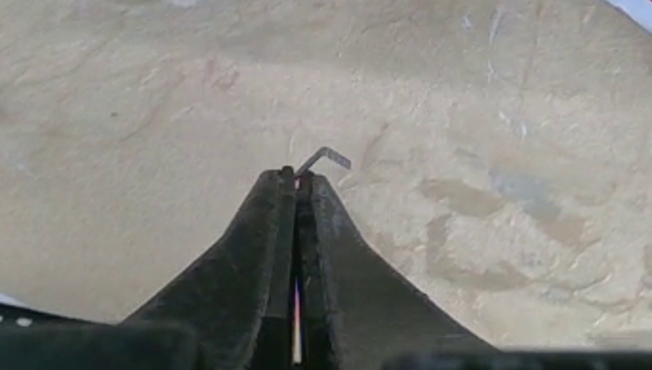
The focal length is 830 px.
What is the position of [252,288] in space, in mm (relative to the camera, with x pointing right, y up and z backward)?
(-8, -11, -93)

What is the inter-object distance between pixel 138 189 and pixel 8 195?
0.112ft

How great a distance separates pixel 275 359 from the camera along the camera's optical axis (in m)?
0.07

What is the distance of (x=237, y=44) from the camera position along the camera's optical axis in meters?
0.17

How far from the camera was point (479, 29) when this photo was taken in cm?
16.5

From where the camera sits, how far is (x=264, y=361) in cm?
7.1

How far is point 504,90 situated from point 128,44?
80 mm

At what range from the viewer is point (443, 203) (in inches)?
7.62

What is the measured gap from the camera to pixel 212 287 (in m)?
0.09

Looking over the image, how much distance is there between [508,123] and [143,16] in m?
0.08

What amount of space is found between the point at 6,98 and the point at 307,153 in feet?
0.23

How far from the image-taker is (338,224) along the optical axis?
0.12m

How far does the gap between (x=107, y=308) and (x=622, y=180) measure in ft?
0.45

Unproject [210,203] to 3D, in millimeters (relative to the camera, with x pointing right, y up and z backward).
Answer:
(-28, -4, -200)

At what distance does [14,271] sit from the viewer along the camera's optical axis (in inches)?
8.76

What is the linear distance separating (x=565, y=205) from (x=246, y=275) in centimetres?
11.3

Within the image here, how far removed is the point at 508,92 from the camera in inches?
6.82

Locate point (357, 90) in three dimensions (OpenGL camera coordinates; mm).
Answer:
(7, 20, -176)
